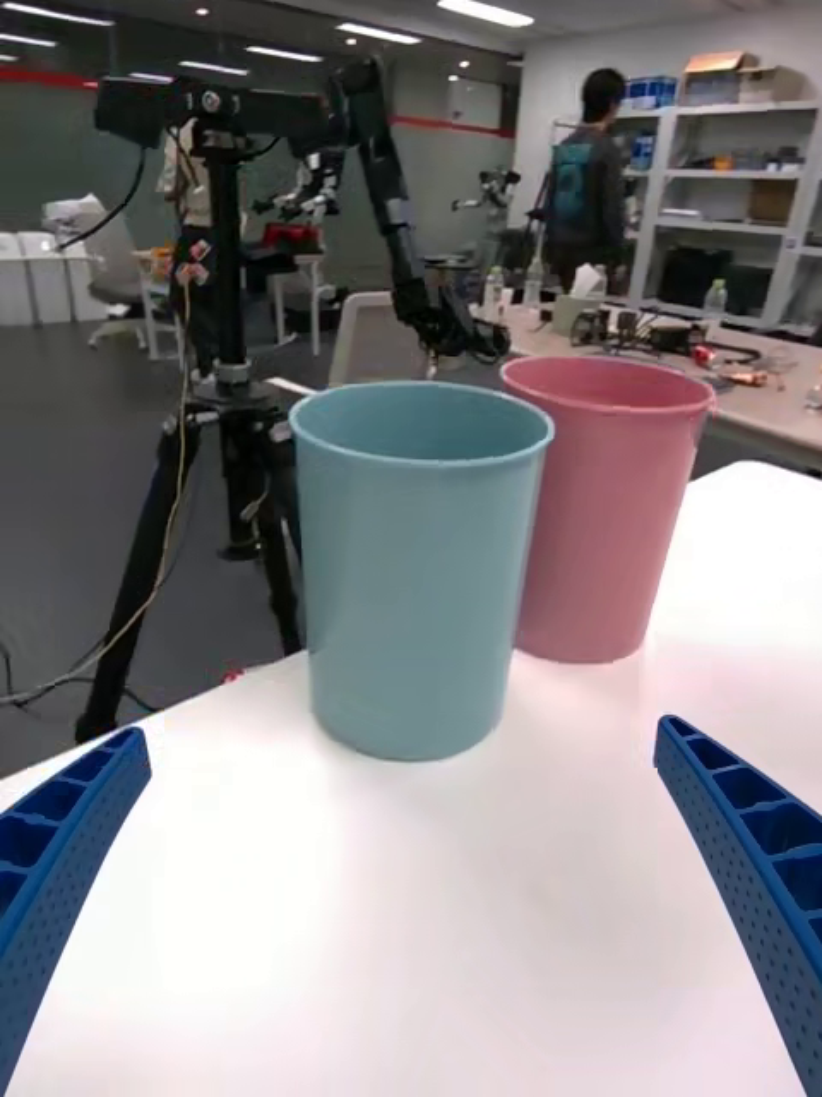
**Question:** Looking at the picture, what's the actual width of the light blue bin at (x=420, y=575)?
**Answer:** Around 5.6 inches

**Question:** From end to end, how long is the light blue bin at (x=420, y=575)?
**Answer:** Around 10.6 inches

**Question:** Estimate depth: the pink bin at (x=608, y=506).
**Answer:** Around 19.3 inches

